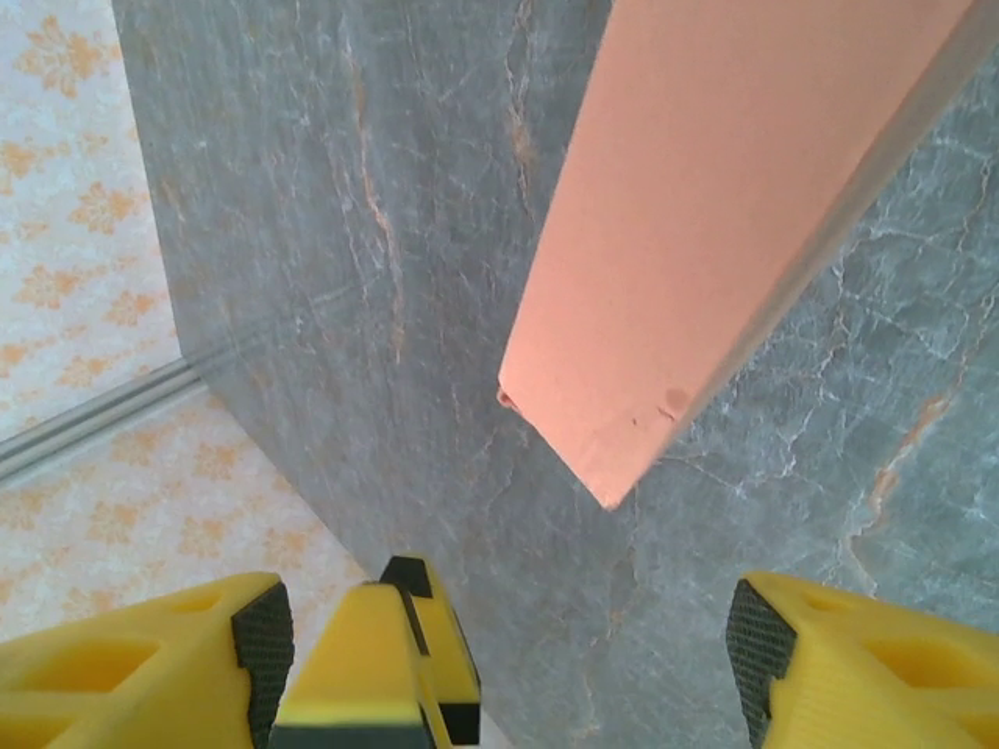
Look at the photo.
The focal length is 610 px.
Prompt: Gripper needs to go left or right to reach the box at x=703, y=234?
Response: right

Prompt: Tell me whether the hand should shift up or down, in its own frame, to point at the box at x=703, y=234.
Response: up

